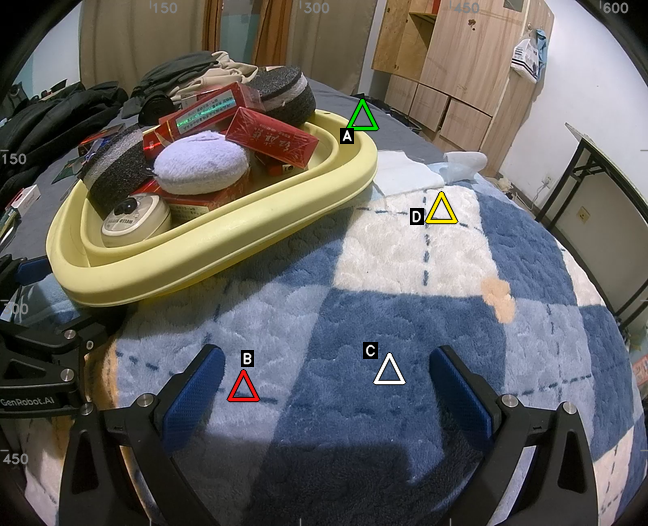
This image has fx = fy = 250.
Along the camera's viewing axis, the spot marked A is 30.7 centimetres out.
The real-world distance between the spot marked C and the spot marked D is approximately 13.0 centimetres.
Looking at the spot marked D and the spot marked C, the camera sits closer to the spot marked C.
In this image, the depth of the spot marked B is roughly 9.6 centimetres.
